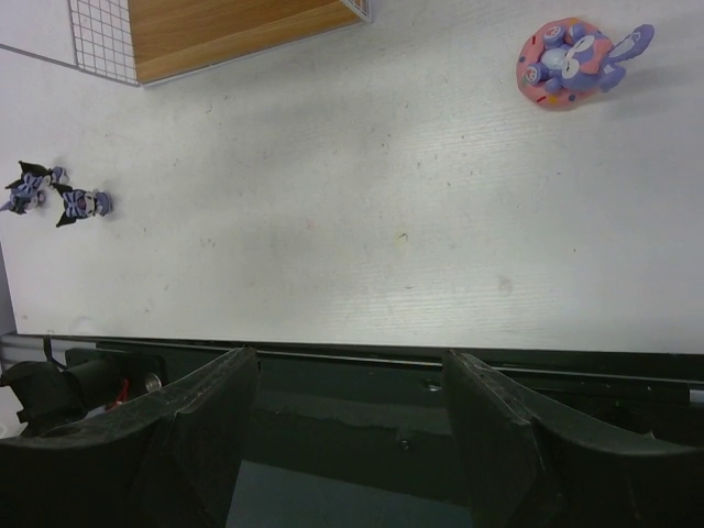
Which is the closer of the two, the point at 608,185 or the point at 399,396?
the point at 608,185

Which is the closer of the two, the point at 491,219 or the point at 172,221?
the point at 491,219

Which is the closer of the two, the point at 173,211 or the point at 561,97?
the point at 561,97

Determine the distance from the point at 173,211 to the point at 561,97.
16.8 inches

